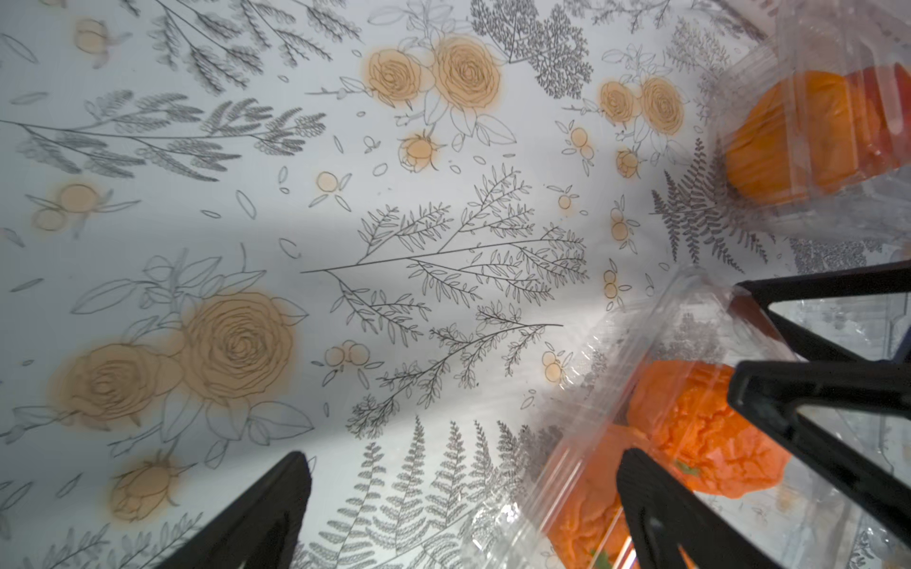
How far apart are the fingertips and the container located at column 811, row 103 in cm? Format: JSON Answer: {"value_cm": 27.5}
